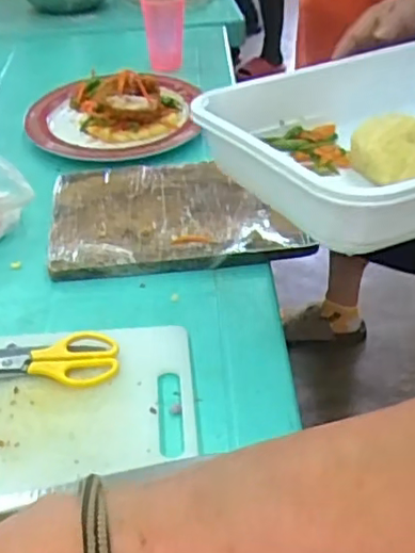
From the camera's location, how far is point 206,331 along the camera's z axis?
59.2 centimetres

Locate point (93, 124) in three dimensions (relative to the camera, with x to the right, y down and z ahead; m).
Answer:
(-0.152, -0.202, 0.880)

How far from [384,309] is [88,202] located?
3.141 ft

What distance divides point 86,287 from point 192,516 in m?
0.403

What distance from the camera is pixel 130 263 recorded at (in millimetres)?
651

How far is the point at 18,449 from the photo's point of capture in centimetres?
47.6

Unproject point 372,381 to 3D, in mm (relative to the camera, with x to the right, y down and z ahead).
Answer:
(369, 238, 1489)

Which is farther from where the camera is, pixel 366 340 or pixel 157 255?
pixel 366 340

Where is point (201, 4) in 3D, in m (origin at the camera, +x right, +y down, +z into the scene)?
(-0.014, -0.523, 1.308)

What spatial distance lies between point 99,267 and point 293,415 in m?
0.250

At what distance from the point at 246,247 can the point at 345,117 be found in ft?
0.533

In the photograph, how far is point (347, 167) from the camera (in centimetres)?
60.5

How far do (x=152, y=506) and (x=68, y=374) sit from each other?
0.277m

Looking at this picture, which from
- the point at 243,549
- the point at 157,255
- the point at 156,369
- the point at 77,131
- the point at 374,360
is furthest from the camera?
the point at 374,360

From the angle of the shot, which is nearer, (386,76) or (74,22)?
(386,76)

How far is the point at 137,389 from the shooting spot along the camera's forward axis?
0.523 metres

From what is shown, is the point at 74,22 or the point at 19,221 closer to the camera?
the point at 19,221

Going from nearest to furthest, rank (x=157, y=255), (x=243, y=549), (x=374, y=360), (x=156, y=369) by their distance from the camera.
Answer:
(x=243, y=549) → (x=156, y=369) → (x=157, y=255) → (x=374, y=360)

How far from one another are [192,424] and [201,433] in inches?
0.43

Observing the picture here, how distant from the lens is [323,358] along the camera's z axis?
153.7 centimetres

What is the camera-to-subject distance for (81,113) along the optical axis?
905mm

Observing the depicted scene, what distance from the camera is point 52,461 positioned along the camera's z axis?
0.463 m

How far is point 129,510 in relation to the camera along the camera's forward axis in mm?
269
